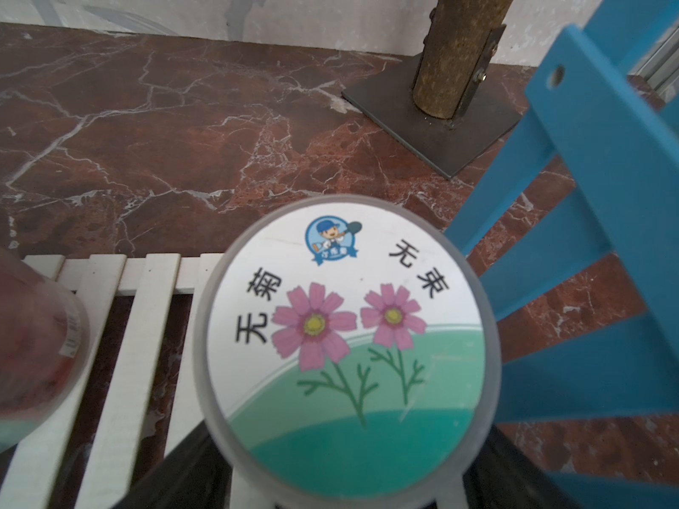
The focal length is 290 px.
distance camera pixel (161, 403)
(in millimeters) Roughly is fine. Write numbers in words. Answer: One hundred fifty-five millimetres.
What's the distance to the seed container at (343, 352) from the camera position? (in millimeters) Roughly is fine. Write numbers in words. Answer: Seventy-three millimetres.
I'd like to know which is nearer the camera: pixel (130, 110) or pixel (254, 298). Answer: Pixel (254, 298).
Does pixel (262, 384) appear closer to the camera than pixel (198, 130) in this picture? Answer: Yes.
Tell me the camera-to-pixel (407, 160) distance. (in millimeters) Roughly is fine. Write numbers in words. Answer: Two hundred sixty-nine millimetres.
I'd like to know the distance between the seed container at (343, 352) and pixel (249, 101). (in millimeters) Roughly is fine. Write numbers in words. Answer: Two hundred eighty-four millimetres.
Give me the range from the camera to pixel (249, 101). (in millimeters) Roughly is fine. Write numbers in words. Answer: Two hundred eighty-six millimetres.
